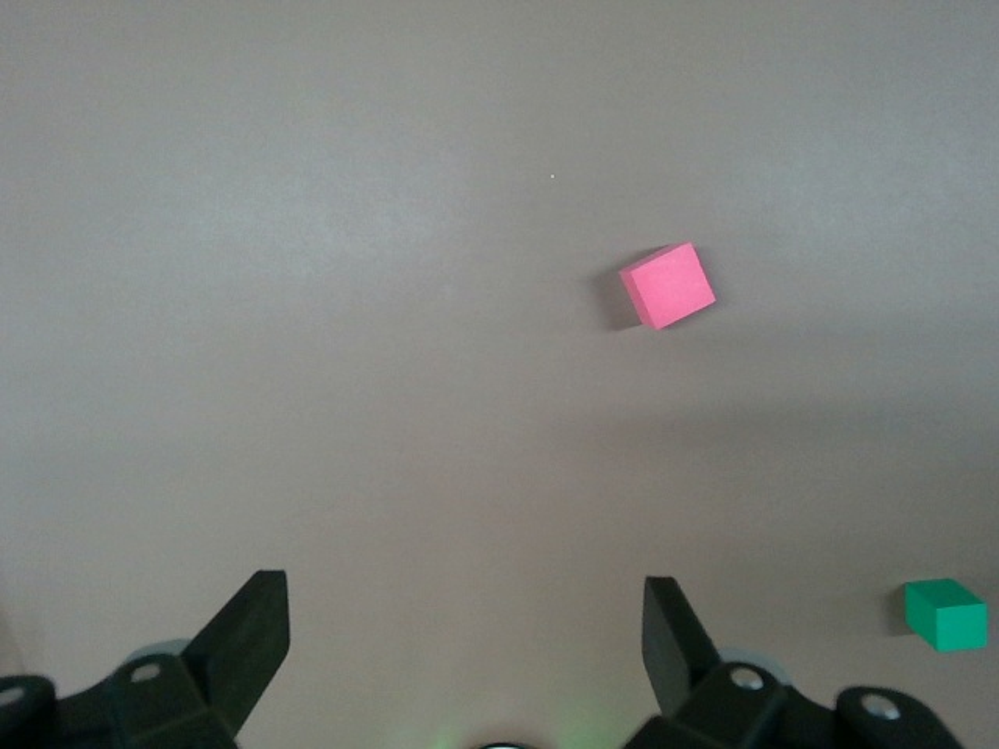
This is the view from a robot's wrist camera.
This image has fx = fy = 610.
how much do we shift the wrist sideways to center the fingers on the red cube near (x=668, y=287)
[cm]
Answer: 15.7 centimeters right, more or less.
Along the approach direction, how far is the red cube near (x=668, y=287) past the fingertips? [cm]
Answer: The red cube near (x=668, y=287) is 39.1 centimeters ahead.
